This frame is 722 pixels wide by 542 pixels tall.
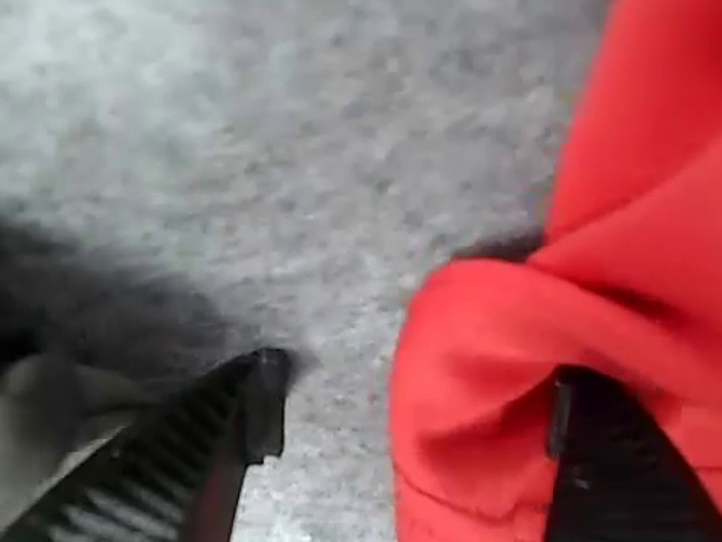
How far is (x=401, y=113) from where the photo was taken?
0.09 metres

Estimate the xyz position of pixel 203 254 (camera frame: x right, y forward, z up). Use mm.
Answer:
(-23, 104, 2)

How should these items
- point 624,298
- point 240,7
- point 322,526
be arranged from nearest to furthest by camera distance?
point 240,7 < point 624,298 < point 322,526

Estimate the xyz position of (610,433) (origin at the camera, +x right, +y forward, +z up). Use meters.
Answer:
(0.033, 0.102, -0.021)

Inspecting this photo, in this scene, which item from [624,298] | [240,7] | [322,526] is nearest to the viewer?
[240,7]

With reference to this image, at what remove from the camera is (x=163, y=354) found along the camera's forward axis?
0.373 feet

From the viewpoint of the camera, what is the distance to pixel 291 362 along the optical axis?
0.12 metres

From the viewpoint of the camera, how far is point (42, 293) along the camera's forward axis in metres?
0.10

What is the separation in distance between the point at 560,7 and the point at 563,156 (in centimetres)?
1.9

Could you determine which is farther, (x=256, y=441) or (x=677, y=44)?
(x=256, y=441)

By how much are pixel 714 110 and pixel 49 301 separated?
3.67 inches

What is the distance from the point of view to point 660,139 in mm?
94

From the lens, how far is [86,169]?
0.310 ft

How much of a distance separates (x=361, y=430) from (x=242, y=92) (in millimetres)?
63

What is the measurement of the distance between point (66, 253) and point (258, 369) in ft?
0.11

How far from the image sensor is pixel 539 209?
4.04 inches

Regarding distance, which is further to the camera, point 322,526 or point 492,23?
point 322,526

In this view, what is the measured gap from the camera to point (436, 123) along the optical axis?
3.72 inches

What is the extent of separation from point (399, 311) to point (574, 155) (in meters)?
0.03

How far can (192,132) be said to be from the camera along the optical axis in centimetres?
9.3

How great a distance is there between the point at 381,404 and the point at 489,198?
1.62 inches

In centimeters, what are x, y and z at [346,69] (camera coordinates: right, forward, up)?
(-0.2, 9.0, 2.5)
